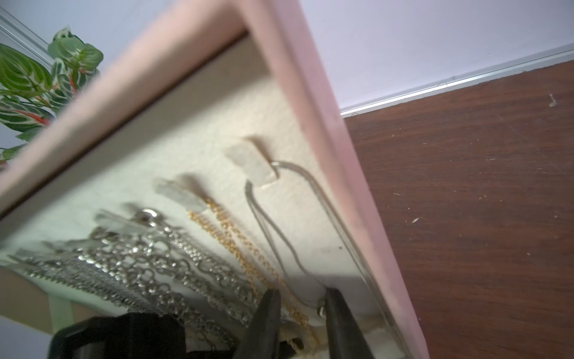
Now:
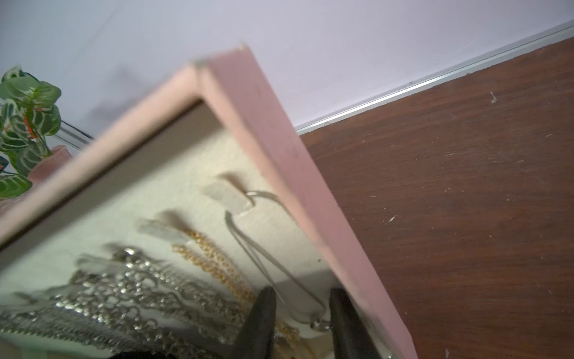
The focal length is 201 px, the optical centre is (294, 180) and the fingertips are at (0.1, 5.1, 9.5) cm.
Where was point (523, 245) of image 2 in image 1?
[567, 269]
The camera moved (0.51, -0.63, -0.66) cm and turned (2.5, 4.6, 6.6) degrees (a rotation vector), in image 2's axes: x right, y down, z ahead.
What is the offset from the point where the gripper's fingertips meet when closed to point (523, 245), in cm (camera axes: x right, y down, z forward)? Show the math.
Same point in image 1: (567, 269)
Lens distortion: small
Without the rotation = (567, 269) rotated by (-2.5, -4.6, -6.6) degrees = (537, 242)
Shift in x = 537 - 523 = 14 px
Pixels from centre = 537 - 294 = 243 px
Depth = (focal length · move right - pixels from centre · move ahead) / shift = (201 · 0.51 - 243 · (-0.66)) / 14 = (102.51 - (-160.38)) / 14 = 262.89 / 14 = 18.8 cm
Right of the camera ≈ 21.5 cm
Down from the camera ≈ 5.7 cm
From the fingertips = (right, down, depth) - fingertips = (21.5, 5.7, 18.8) - (0.1, 5.1, 9.5) = (21.4, 0.6, 9.3) cm
Between the fingers? no
